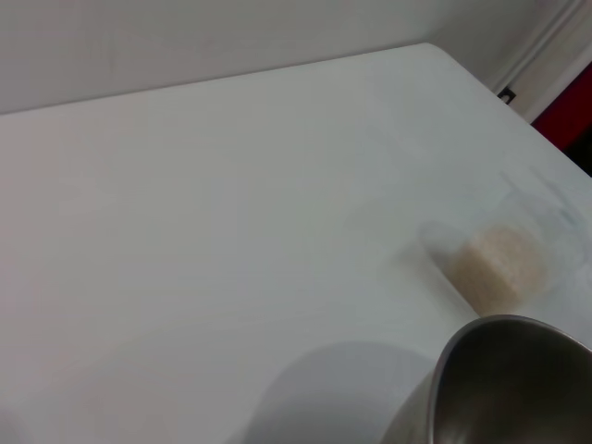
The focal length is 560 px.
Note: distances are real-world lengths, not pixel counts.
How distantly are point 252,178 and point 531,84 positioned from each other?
2226 mm

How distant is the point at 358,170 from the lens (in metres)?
0.490

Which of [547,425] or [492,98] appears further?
[492,98]

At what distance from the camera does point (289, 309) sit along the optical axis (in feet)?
1.146

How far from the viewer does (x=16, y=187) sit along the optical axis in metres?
0.318

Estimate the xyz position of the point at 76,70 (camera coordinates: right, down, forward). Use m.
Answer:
(-0.136, -0.098, 0.363)

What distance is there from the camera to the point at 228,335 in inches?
12.46

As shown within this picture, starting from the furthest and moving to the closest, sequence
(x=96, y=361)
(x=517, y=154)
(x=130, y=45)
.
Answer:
1. (x=517, y=154)
2. (x=130, y=45)
3. (x=96, y=361)

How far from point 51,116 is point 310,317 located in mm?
210

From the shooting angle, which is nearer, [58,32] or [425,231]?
[58,32]

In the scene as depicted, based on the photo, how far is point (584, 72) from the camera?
2391 millimetres

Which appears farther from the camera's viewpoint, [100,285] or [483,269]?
[483,269]

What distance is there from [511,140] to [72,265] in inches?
21.95

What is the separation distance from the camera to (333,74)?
58.9 cm

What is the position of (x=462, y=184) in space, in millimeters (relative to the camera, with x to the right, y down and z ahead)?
(169, -39, 557)

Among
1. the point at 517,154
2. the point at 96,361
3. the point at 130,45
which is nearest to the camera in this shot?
the point at 96,361

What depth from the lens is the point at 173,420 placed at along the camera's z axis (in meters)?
0.271

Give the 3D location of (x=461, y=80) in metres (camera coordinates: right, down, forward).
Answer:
(0.224, -0.190, 0.744)

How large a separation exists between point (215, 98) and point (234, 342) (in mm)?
228

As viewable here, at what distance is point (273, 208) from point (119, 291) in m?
0.137

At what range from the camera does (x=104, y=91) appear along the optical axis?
0.397 meters

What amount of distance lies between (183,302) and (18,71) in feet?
0.544

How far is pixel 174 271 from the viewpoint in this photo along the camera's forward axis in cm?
32.8
